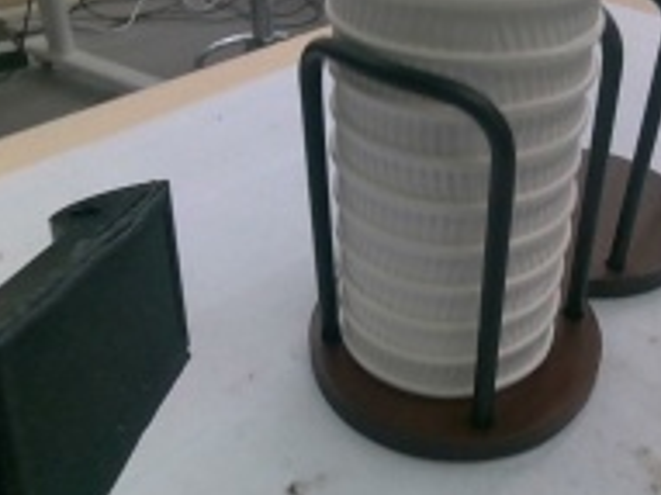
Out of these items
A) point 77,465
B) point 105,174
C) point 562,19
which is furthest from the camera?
point 105,174

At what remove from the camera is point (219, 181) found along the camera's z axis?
386mm

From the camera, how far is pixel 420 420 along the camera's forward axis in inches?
9.48

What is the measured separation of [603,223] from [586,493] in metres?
0.135

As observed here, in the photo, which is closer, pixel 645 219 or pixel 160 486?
pixel 160 486

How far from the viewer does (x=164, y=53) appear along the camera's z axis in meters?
2.136

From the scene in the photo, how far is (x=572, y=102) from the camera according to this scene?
194 millimetres

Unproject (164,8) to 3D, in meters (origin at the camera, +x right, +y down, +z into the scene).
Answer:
(-0.522, -0.767, 2.450)

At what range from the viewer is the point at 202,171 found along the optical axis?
0.395m

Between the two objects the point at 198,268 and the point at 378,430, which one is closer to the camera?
the point at 378,430

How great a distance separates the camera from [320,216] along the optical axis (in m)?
0.241

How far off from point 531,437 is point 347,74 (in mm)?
129

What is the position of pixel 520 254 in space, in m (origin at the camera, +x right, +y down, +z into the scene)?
(0.056, 0.002, 0.216)

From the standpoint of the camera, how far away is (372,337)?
0.811 ft

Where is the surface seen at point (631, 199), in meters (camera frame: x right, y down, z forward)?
(0.116, -0.018, 0.275)

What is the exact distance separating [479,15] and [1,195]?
284 mm

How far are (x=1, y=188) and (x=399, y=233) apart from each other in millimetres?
249

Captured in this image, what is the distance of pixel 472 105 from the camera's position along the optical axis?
171 mm

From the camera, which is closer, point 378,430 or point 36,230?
point 378,430

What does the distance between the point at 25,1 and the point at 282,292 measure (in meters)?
2.444

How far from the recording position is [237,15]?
2.378 metres

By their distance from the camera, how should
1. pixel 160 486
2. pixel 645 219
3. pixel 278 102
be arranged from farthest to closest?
pixel 278 102 > pixel 645 219 > pixel 160 486

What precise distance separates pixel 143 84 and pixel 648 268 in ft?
5.517
